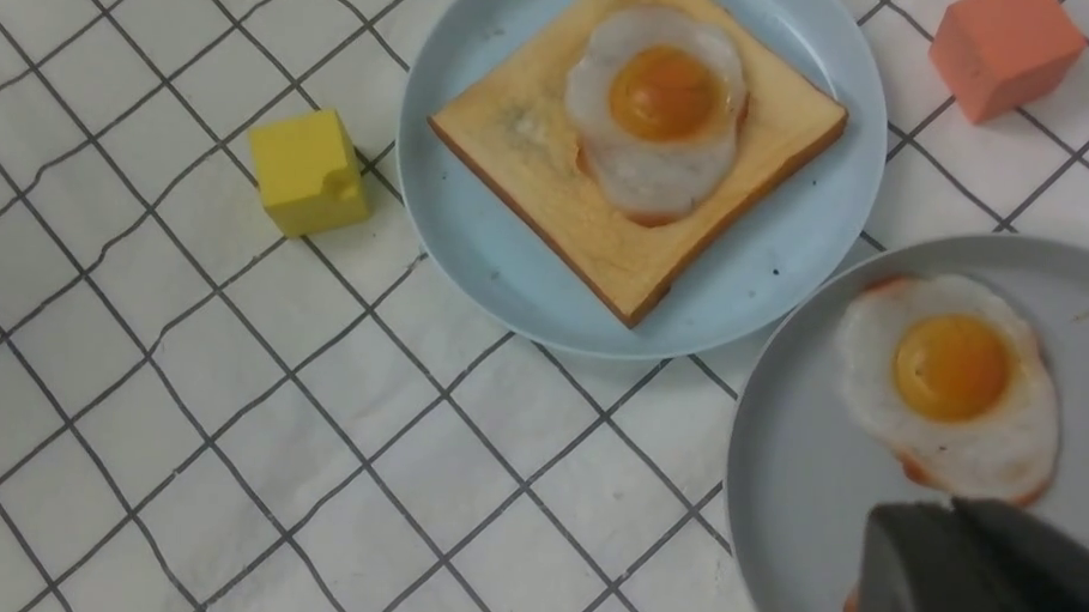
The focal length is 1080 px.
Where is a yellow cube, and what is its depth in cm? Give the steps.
Location: (302, 146)
Opposite edges: (293, 119), (322, 231)
Apparent size = √((322 - 293)² + (231 - 119)²) = 116 px
Real size ≈ 4.5 cm
Distance = focal length × real size / apparent size = 1080 × 4.5 / 116 = 41.9 cm
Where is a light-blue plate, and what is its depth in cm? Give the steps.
Location: (776, 254)
Opposite edges: (398, 137), (885, 137)
Apparent size = 885 - 398 = 487 px
Real size ≈ 18.8 cm
Distance = focal length × real size / apparent size = 1080 × 18.8 / 487 = 41.7 cm
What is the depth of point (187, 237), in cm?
44.9
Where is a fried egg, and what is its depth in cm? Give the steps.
Location: (654, 80)
Opposite edges: (631, 218), (673, 9)
Apparent size = √((673 - 631)² + (218 - 9)²) = 213 px
Real size ≈ 8.6 cm
Distance = focal length × real size / apparent size = 1080 × 8.6 / 213 = 43.6 cm
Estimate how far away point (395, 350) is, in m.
0.424
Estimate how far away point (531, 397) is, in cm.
41.2
